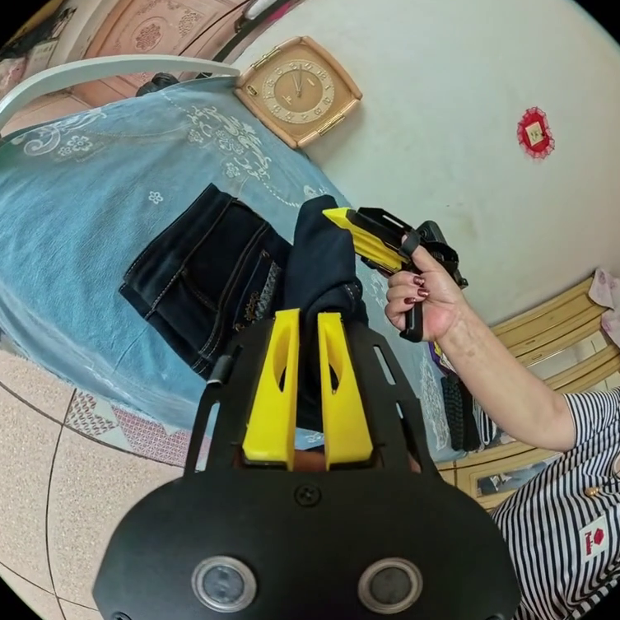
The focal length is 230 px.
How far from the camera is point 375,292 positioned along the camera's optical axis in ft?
3.191

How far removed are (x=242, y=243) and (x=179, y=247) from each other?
0.135m

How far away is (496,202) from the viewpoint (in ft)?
3.926

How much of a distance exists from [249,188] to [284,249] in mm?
251

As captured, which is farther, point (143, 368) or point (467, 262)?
point (467, 262)

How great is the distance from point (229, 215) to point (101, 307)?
0.259 metres

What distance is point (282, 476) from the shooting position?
0.050m

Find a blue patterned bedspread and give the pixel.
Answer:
(58, 223)

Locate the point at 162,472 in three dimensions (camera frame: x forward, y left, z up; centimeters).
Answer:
(66.0, 58.7, -63.4)

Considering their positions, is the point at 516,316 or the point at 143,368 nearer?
the point at 143,368

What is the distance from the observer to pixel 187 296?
26.0cm

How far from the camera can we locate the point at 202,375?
27.4 centimetres

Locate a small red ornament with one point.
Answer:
(536,131)

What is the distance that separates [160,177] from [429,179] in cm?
143.9

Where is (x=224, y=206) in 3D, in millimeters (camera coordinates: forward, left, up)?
(376, 152, 187)

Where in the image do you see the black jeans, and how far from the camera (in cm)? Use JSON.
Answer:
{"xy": [214, 272], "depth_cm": 32.9}

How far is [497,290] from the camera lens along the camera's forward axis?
1.775m

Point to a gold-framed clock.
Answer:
[299, 90]

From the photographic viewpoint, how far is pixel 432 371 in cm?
126.6

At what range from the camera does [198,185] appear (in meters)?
0.422

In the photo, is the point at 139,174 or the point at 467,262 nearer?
the point at 139,174

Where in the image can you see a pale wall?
[437, 83]
